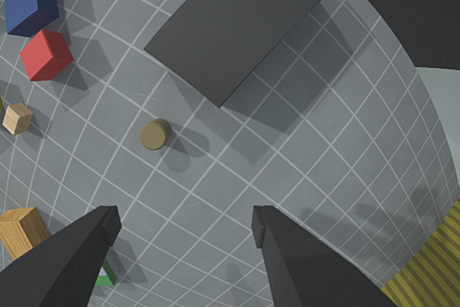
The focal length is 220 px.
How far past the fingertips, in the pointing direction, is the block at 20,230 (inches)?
About 2.4 inches along the axis.

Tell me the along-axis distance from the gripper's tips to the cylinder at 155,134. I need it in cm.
About 7.2 centimetres, forward only.

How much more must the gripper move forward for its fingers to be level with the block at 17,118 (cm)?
About 7.6 centimetres.

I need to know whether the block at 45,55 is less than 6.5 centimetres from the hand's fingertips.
no

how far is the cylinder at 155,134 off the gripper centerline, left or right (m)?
Looks like 0.025 metres to the left.

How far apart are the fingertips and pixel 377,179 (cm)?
About 21.1 centimetres from pixel 377,179.

